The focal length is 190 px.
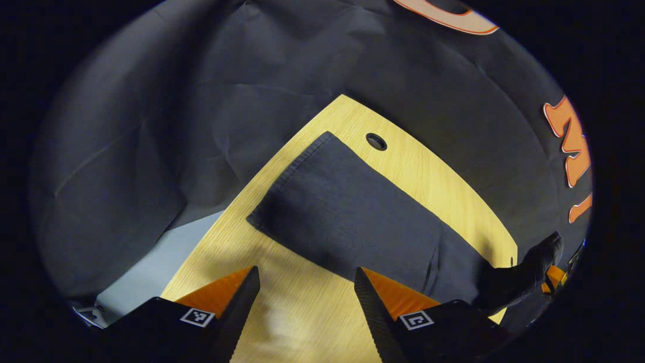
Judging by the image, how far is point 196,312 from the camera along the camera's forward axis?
2.12 inches

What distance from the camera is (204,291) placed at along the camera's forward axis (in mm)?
82

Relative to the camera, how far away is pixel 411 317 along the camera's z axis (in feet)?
0.21

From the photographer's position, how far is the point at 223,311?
0.216ft
